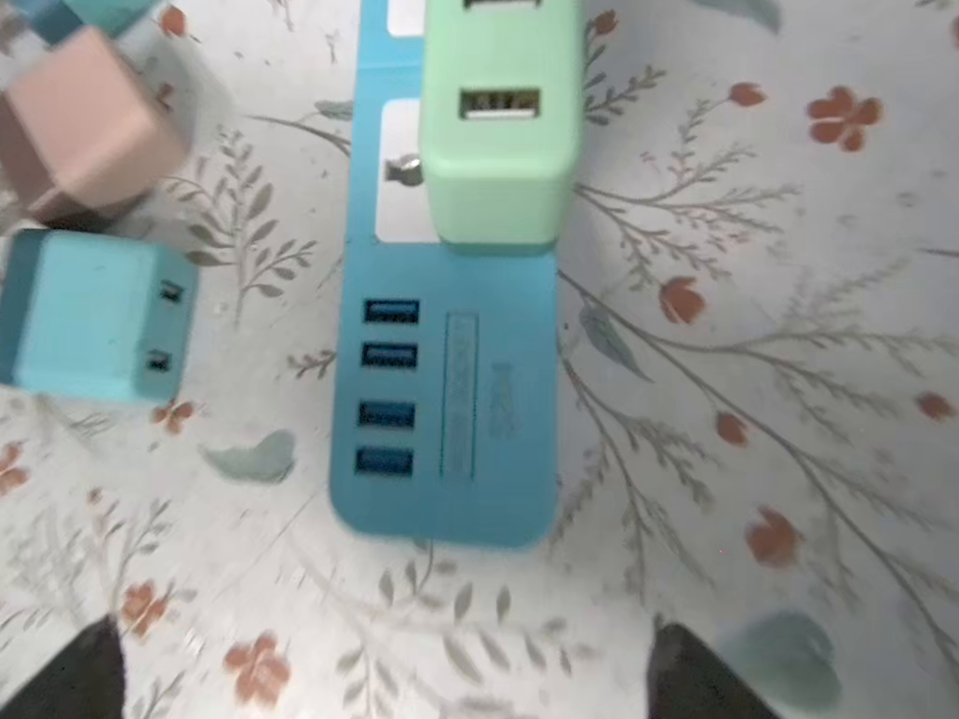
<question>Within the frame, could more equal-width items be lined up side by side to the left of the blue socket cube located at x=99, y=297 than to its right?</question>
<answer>No.</answer>
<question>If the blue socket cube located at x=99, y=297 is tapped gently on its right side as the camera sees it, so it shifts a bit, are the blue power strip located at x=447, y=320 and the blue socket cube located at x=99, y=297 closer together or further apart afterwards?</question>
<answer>Further apart.</answer>
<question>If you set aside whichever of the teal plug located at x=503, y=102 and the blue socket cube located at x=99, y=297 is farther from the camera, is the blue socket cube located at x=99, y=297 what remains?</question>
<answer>No.</answer>
